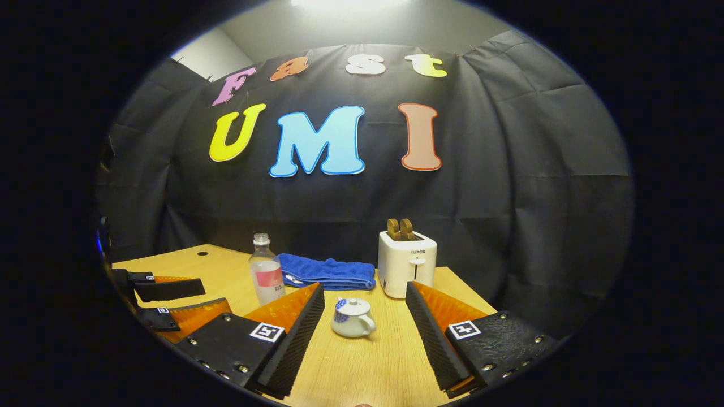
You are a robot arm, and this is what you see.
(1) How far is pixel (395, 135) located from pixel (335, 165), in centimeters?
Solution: Close to 25.0 cm.
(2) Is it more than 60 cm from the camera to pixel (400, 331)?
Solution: no
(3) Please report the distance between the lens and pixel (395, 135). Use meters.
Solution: 0.606 m.
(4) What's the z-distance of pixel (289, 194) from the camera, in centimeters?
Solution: 61.1 cm from the camera.
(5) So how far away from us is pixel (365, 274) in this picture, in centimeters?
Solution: 50.9 cm.
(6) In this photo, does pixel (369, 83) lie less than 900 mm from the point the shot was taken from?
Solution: yes
